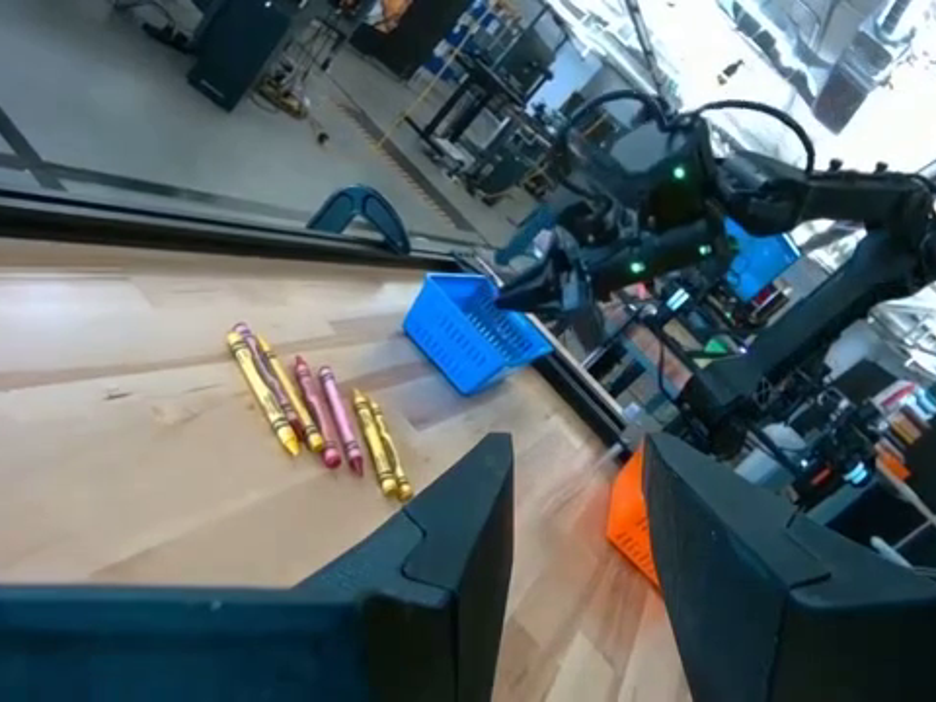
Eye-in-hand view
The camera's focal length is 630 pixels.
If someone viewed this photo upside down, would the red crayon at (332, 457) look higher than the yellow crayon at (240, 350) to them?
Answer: Yes.
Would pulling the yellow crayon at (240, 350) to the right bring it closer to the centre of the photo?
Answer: Yes.
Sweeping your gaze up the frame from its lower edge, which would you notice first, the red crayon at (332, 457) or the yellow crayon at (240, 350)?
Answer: The red crayon.
